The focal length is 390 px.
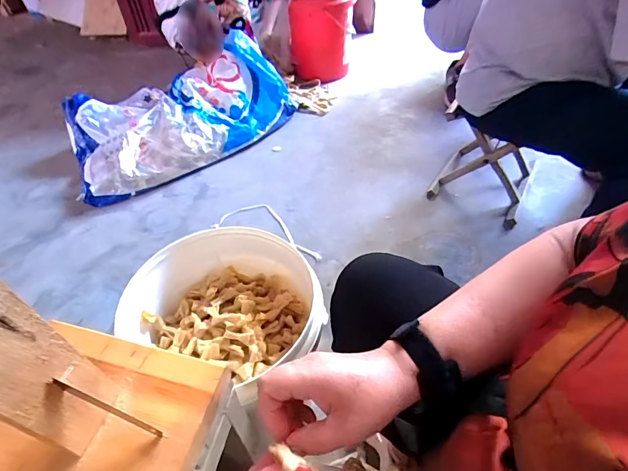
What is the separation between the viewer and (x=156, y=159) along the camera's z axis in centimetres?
129.4

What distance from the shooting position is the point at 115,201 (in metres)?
1.244

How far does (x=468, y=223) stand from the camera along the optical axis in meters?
1.142

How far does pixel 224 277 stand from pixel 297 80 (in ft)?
4.126

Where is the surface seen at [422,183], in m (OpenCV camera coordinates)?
(0.360, -0.172, 1.305)

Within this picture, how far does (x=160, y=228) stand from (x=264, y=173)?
398 mm

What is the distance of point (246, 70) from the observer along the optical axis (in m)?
1.414

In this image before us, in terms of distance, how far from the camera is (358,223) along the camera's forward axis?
1.155 metres

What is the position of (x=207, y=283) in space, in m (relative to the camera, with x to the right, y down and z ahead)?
(-0.194, 0.087, 0.711)

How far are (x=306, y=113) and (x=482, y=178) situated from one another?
2.444ft

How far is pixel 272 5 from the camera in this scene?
72.32 inches

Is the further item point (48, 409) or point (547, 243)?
point (547, 243)

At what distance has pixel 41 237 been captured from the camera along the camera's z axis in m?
1.154

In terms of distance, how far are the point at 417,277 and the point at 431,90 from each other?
4.729 ft

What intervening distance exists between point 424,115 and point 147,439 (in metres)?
1.523

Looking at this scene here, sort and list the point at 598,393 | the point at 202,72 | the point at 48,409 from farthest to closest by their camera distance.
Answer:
the point at 202,72, the point at 48,409, the point at 598,393

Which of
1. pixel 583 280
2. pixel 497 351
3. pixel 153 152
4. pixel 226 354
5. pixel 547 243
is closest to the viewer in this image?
pixel 583 280

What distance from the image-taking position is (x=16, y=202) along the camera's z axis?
52.23 inches

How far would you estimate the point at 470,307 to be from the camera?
33.4 centimetres

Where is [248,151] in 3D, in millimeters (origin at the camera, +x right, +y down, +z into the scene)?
(-235, -303, 1411)

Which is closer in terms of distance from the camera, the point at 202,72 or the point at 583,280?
the point at 583,280

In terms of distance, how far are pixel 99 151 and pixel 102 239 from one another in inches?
12.69

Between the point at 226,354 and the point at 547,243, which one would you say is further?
the point at 226,354
